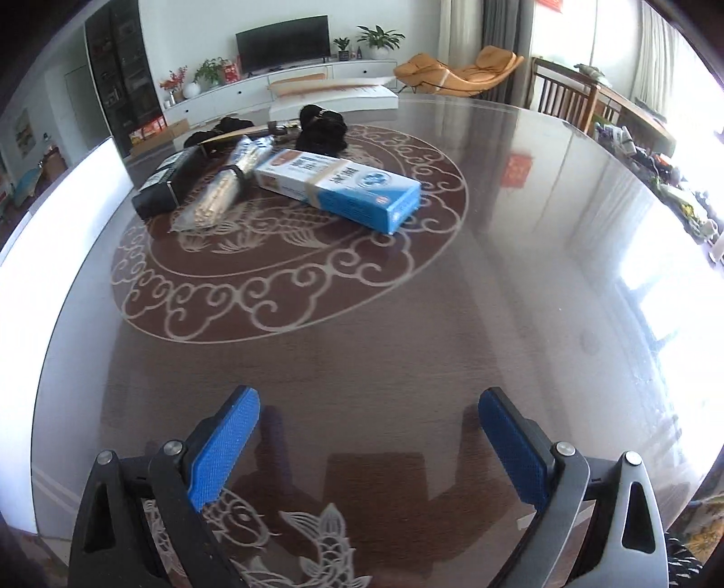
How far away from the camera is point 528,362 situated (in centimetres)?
13.0

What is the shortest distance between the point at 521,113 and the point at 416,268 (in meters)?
0.553

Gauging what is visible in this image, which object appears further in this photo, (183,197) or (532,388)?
(183,197)

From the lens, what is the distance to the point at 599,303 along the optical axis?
5.84 inches

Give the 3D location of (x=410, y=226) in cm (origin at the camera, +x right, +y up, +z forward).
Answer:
(3.1, 5.9, 18.9)

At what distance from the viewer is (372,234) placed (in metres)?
0.185

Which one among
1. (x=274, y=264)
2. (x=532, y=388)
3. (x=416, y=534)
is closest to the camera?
(x=416, y=534)

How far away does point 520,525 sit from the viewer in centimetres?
8.4

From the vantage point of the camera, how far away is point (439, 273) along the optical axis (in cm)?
16.4

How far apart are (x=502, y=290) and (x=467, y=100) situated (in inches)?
20.59

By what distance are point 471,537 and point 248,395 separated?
0.115 metres

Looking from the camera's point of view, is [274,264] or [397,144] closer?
[274,264]

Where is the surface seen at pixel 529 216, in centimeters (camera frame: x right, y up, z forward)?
(13.9, 8.0, 19.9)

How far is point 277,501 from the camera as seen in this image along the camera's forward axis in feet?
0.318

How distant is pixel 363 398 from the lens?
4.89 inches

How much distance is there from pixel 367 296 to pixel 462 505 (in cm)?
11.8

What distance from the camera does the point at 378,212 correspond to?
166 mm
